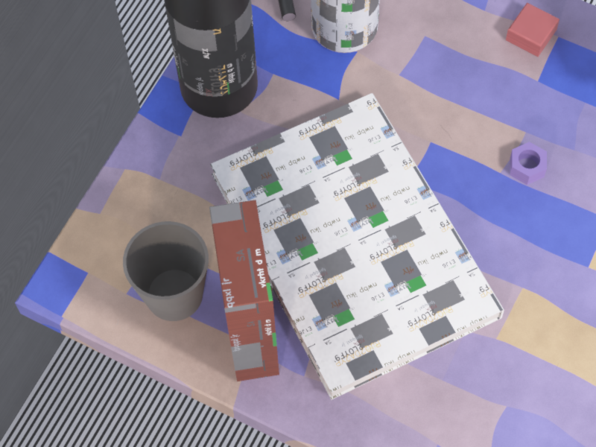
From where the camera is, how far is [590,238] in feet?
4.195

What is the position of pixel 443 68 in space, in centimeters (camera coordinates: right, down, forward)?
(14.2, -15.2, 136.1)

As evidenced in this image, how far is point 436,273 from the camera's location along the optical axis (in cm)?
124.4

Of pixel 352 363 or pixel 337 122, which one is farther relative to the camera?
pixel 337 122

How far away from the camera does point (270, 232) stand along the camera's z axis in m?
1.265

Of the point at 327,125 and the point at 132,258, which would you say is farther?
the point at 327,125

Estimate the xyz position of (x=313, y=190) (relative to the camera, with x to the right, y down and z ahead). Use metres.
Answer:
(0.014, -0.031, 1.283)

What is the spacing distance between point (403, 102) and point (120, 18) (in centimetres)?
128.8

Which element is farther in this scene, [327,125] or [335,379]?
[327,125]

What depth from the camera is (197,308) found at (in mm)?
1251

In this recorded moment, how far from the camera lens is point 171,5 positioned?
1195 mm

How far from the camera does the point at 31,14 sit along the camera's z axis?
1.681m

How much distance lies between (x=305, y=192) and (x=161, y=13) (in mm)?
1330

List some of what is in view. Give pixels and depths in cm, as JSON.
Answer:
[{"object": "book", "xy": [357, 245], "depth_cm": 125.8}, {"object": "nut", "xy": [533, 155], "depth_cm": 130.8}]

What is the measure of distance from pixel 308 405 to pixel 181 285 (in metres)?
0.160

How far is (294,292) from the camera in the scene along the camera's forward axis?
4.063 ft

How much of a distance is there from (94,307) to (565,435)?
43.1 cm

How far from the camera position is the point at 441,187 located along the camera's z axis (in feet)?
4.279
